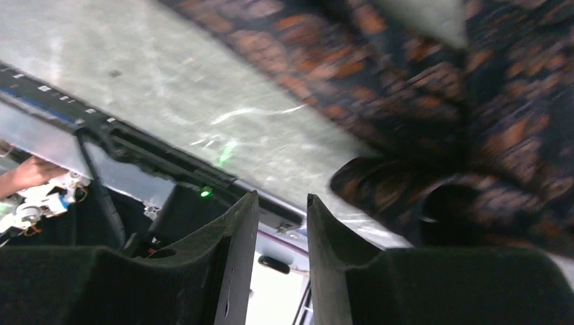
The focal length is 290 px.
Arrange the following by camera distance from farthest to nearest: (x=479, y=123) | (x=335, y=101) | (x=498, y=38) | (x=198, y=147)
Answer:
(x=198, y=147), (x=335, y=101), (x=479, y=123), (x=498, y=38)

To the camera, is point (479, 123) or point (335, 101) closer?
point (479, 123)

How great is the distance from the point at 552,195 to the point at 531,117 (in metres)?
0.03

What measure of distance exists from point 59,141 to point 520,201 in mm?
505

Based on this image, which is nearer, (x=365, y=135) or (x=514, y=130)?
(x=514, y=130)

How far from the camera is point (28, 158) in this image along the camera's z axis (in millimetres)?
768

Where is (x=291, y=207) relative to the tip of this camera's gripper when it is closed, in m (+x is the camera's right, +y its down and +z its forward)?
(0.005, 0.026, 0.133)

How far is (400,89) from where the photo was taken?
0.336ft

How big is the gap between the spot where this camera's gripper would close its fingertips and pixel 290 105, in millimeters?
46

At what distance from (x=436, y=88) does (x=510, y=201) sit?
0.05 m

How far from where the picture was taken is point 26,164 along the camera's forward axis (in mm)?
745

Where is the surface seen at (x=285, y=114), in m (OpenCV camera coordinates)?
(-0.003, -0.023, 0.146)

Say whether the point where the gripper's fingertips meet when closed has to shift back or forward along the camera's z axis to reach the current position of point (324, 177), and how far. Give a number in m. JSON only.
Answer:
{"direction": "forward", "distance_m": 0.046}

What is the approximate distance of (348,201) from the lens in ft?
0.48

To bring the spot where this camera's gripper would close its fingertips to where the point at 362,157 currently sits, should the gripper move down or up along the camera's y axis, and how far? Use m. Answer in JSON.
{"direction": "up", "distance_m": 0.021}

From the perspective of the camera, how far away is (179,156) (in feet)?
0.89

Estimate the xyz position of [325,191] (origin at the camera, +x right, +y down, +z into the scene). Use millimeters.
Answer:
(25, 22, 215)

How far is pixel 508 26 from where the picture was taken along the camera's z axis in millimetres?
72

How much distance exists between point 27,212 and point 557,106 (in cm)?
97.7

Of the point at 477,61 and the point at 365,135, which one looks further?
the point at 365,135

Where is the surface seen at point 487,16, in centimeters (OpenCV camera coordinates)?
(4.9, -3.6, 7.3)

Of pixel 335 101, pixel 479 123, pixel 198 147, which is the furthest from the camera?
pixel 198 147

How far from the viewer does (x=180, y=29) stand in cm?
11.9

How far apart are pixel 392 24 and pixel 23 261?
92 mm

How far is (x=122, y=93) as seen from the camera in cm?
19.5

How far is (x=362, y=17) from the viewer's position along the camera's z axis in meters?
0.09

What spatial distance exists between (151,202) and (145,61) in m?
0.57
